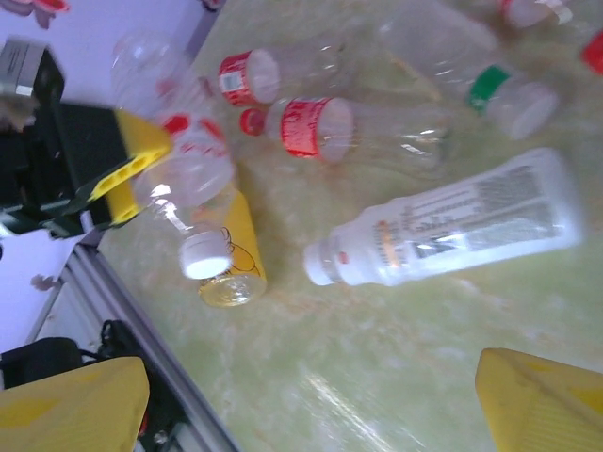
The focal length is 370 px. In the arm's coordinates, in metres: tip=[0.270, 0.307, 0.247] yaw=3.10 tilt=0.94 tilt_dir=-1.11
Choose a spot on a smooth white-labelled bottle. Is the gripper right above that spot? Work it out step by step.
Smooth white-labelled bottle: at (462, 221)
Going straight down, the gripper lands at: (479, 360)
Error right in the picture ≈ 0.015 m (as if seen from straight overhead; perspective puts the point's pixel left of the landing spot)
Error up in the picture ≈ 0.087 m
Picture right, in the arm's axes = (cos(yaw), sin(yaw)) = (cos(3.10), sin(3.10)) = (-0.999, 0.042)
Picture up, in the arm's axes = (-sin(yaw), cos(yaw)) = (-0.042, -0.999)
Move = error right * picture right + error up * picture up = 0.015 * (-0.999, 0.042) + 0.087 * (-0.042, -0.999) = (-0.019, -0.086) m
Target = tip + move = (0.270, 0.307) + (-0.019, -0.086) = (0.251, 0.221) m
Length of the move = sqrt((-0.019)^2 + (-0.086)^2) = 0.088 m
Lined up (within 0.02 m)? 0.088 >= 0.02, so no
